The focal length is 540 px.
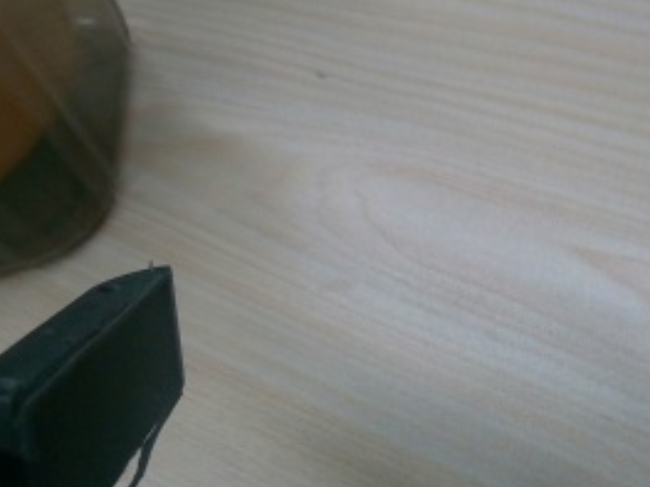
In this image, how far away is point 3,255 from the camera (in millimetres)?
179

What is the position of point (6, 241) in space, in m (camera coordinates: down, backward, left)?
(-0.001, -0.177, 0.097)

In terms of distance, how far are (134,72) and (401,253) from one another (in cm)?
13.9

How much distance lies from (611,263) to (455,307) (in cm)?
4.7

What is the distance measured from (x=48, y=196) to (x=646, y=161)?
19.0 centimetres

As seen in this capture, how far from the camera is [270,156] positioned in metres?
0.189

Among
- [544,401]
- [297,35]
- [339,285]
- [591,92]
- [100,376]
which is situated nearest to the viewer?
[100,376]

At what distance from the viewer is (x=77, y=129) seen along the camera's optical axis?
0.605 ft

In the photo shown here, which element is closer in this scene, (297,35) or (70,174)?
(70,174)

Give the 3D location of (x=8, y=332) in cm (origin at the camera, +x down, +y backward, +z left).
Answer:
(2.7, -17.2, 9.4)

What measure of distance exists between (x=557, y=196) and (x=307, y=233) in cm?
7.8

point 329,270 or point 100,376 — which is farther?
point 329,270

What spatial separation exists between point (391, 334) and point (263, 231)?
55 mm

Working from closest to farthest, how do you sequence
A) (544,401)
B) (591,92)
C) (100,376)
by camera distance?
(100,376) < (544,401) < (591,92)

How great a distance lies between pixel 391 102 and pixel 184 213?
0.082 meters

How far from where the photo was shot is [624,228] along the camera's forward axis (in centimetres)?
14.9

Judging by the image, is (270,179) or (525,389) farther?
(270,179)

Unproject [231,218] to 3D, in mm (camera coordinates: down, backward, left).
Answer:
(-8, -179, 30)

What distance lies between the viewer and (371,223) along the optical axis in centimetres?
16.7

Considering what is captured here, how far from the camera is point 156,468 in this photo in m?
0.141

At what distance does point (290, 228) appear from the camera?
0.172 m

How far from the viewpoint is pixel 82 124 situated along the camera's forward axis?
187mm

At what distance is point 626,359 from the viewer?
0.427 feet
